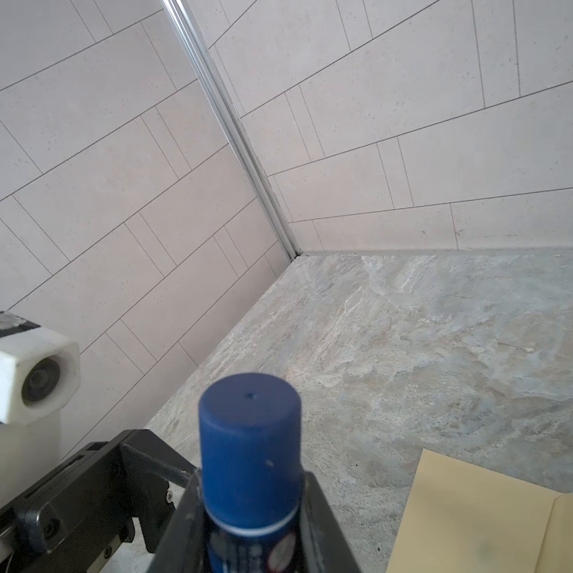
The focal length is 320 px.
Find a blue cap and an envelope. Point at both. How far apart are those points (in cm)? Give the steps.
Blue cap: at (250, 404), depth ~ 6.7 cm
Envelope: at (483, 522), depth ~ 28.0 cm
Gap in the image plane ~ 25.3 cm
Depth gap = 28.0 - 6.7 = 21.3 cm
Total distance = sqrt(gap in the image plane**2 + depth gap**2) = sqrt(25.3**2 + 21.3**2) = 33.1 cm
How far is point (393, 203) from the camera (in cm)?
60.5
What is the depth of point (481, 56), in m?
0.398
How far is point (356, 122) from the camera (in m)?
0.553
